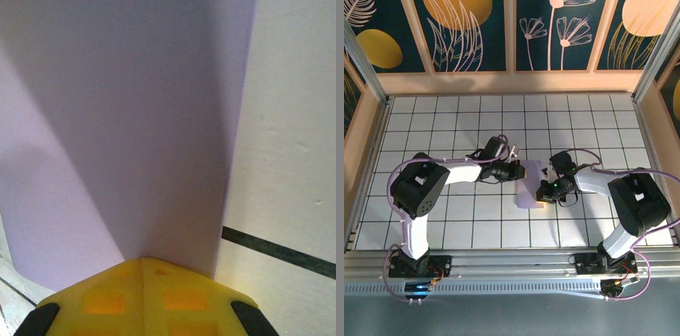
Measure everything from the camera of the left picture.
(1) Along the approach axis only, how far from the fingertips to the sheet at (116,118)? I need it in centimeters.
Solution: 0.6cm
